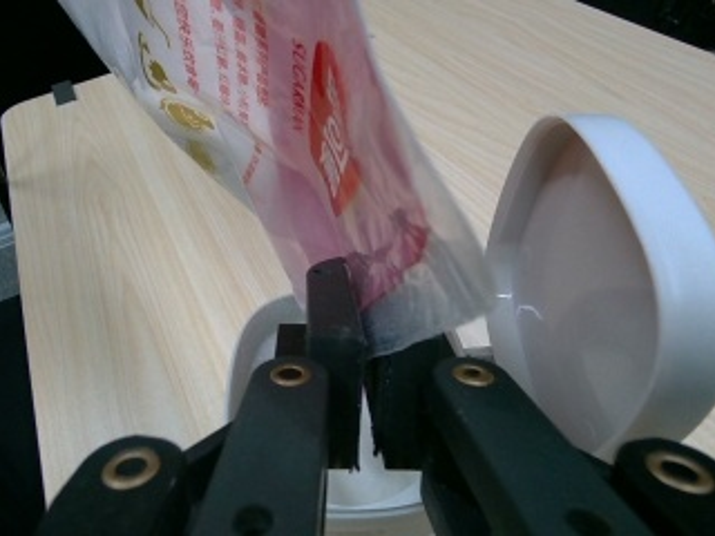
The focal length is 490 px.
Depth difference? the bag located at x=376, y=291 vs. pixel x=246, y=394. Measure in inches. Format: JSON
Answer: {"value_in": 1.0}
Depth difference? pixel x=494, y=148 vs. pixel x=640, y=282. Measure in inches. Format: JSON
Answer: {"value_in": 11.3}
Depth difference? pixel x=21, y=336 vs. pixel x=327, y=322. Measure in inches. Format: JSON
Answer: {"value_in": 11.5}
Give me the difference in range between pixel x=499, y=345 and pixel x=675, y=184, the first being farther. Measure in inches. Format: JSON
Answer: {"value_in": 2.4}
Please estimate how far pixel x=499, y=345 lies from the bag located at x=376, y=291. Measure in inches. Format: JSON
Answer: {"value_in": 2.7}
